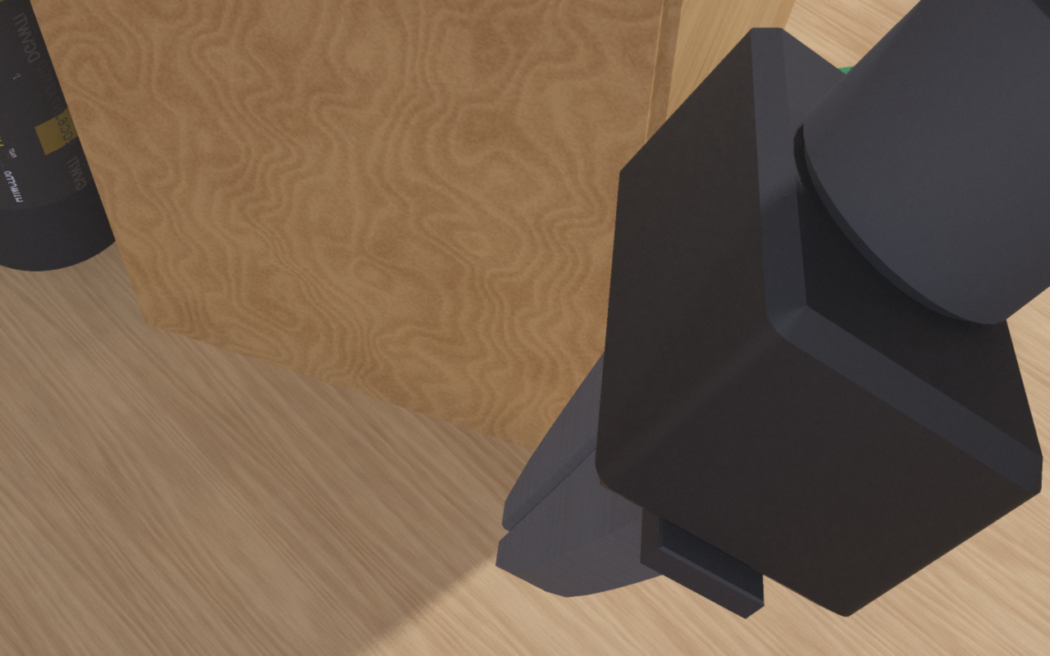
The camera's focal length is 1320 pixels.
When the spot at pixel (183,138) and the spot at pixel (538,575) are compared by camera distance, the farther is the spot at pixel (183,138).
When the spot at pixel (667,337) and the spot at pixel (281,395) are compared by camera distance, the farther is the spot at pixel (281,395).
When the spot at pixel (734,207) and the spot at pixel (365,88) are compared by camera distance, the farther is the spot at pixel (365,88).
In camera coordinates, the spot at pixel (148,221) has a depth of 50 cm.
